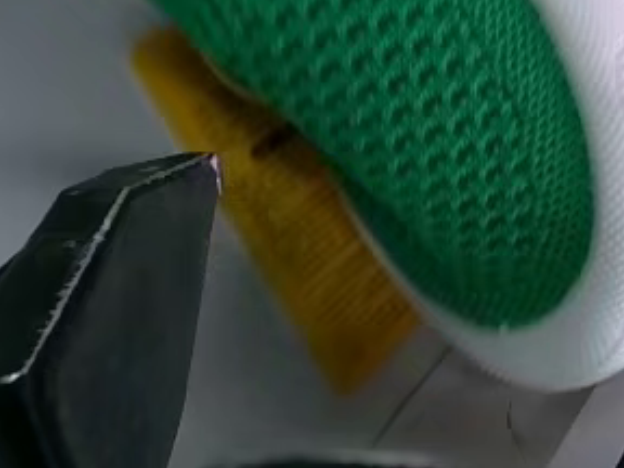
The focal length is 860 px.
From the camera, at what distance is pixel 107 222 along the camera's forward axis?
0.077 metres

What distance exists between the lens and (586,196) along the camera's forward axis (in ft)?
0.347

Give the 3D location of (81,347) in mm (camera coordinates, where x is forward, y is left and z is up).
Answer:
(68, 17, -8)

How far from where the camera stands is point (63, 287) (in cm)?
7.0

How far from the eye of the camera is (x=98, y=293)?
71 millimetres

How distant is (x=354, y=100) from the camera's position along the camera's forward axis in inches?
4.15

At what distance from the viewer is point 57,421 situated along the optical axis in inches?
2.55

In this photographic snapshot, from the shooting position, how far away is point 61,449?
2.59 inches

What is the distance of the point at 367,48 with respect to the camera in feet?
0.334

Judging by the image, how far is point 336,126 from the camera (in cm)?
10.9
